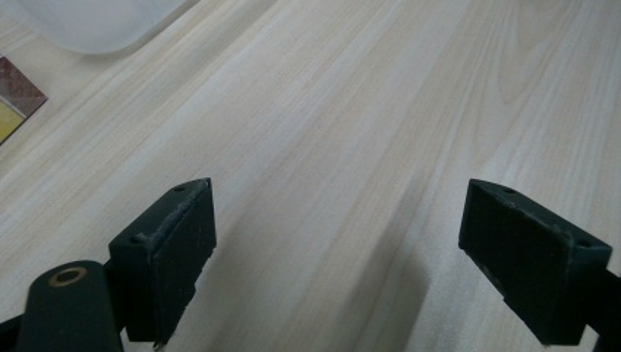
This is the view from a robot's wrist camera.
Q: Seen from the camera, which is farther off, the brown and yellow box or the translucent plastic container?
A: translucent plastic container
